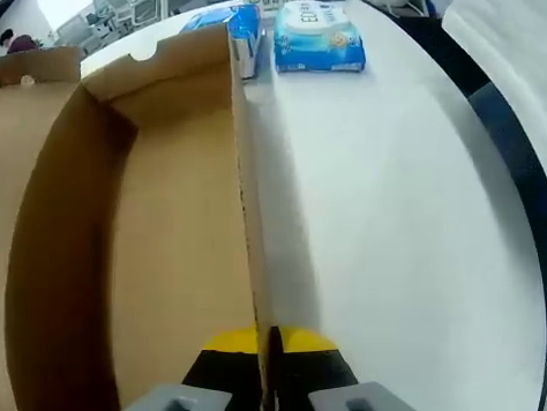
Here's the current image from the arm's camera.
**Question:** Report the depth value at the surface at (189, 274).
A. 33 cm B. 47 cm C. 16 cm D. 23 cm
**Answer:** C

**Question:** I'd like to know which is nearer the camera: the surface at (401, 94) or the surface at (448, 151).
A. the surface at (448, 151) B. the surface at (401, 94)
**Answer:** A

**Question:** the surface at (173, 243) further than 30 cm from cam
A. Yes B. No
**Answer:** B

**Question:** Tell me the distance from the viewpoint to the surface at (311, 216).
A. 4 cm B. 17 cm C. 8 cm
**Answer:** B

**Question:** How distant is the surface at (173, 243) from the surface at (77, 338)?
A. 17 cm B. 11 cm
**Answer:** B

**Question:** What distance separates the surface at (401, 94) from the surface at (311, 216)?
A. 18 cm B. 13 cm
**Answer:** A

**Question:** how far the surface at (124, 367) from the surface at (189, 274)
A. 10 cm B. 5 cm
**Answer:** A

